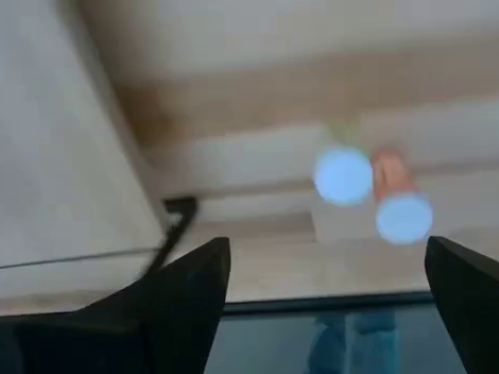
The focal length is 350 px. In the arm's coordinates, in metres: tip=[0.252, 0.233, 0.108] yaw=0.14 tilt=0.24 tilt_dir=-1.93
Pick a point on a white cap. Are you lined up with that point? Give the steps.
White cap: pixel (343, 171)
Where the gripper would land: (333, 168)
Gap right in the picture ~ 0.005 m
Gap up in the picture ~ -0.001 m
Picture right, in the arm's axes = (cos(yaw), sin(yaw)) = (cos(0.14), sin(0.14)) = (0.990, 0.140)
Picture up, in the arm's axes = (-sin(yaw), cos(yaw)) = (-0.140, 0.990)
Move = gap right * picture right + gap up * picture up = 0.005 * (0.990, 0.140) + (-0.001) * (-0.140, 0.990) = (0.005, 0.000) m
Goal = tip + move = (0.252, 0.233) + (0.005, 0.000) = (0.257, 0.233) m
Distance to move = sqrt(0.005**2 + 0.000**2) = 0.005 m
Lined up (within 0.02 m)? 0.005 < 0.02, so yes
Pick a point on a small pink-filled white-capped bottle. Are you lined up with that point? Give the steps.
Small pink-filled white-capped bottle: pixel (405, 208)
Where the gripper would land: (333, 168)
Gap right in the picture ~ 0.034 m
Gap up in the picture ~ -0.017 m
Picture right, in the arm's axes = (cos(yaw), sin(yaw)) = (cos(0.14), sin(0.14)) = (0.990, 0.140)
Picture up, in the arm's axes = (-sin(yaw), cos(yaw)) = (-0.140, 0.990)
Move = gap right * picture right + gap up * picture up = 0.034 * (0.990, 0.140) + (-0.017) * (-0.140, 0.990) = (0.036, -0.012) m
Goal = tip + move = (0.252, 0.233) + (0.036, -0.012) = (0.288, 0.221) m
Distance to move = sqrt(0.036**2 + (-0.012)**2) = 0.038 m
Lined up (within 0.02 m)? 0.038 >= 0.02, so no
